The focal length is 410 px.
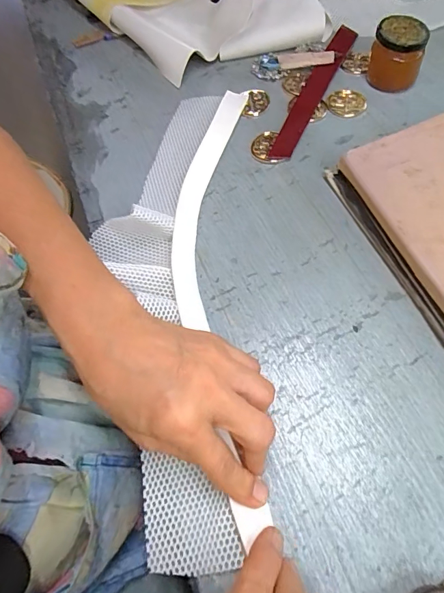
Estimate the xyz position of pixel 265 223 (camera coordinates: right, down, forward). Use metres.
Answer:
(0.044, -0.076, 0.402)

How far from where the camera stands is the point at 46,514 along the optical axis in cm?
34.3

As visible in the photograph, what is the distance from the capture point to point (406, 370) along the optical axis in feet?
1.060

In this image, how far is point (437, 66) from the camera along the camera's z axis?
1.540 ft

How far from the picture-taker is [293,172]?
0.420 m

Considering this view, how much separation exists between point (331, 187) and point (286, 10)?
11.86 inches

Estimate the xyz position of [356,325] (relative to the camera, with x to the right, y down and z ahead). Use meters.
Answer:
(0.114, 0.021, 0.344)

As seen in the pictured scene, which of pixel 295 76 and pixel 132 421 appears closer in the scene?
pixel 132 421

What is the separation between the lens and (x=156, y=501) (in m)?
0.313

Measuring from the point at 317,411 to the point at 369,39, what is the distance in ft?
1.616

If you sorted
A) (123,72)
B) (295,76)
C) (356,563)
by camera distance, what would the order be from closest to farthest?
(356,563), (295,76), (123,72)

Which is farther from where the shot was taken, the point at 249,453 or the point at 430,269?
the point at 430,269

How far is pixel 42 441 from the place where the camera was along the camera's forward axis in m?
0.350

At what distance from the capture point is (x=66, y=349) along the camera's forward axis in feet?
0.934

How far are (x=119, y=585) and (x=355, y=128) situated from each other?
0.492 metres

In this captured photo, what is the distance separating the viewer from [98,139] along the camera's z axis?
0.480m

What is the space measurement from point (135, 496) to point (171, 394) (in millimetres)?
200

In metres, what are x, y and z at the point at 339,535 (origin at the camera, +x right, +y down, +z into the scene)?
(0.079, 0.150, 0.291)

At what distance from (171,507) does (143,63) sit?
1.696 feet

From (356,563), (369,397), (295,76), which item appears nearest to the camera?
(356,563)

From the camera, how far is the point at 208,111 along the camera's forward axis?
475 mm

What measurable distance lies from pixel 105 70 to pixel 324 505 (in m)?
0.555

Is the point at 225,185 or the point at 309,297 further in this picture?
the point at 225,185
